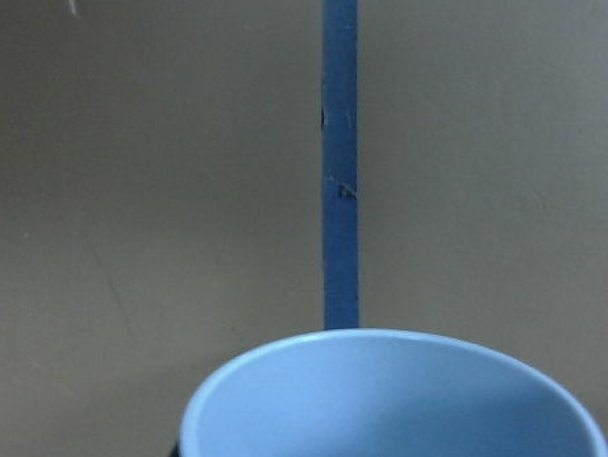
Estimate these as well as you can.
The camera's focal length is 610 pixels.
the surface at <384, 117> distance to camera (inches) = 7
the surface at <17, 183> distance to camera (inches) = 7
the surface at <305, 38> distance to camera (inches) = 7
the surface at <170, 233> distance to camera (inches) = 7
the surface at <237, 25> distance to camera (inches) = 7
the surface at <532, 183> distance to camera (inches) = 7
